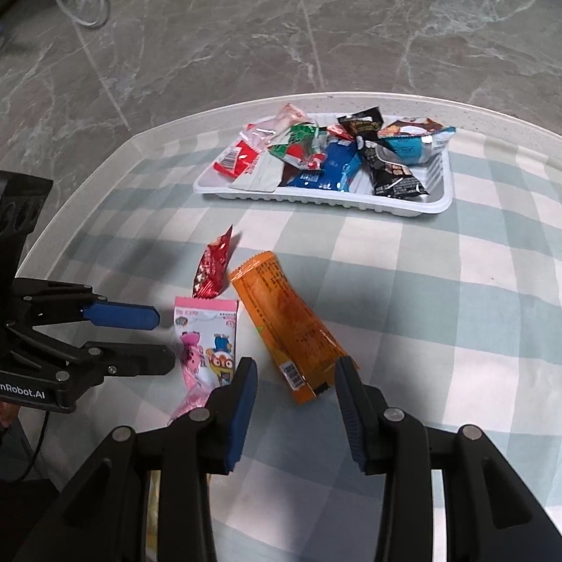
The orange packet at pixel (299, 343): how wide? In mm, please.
Roughly 39 mm.
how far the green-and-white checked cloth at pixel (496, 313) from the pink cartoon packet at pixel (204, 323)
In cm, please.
The distance is about 21.5 cm.
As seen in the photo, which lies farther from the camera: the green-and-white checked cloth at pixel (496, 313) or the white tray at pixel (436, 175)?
Looks like the white tray.
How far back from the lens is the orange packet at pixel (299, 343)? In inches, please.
6.8 in.
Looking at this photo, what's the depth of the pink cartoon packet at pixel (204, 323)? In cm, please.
Depth: 18.4 cm.
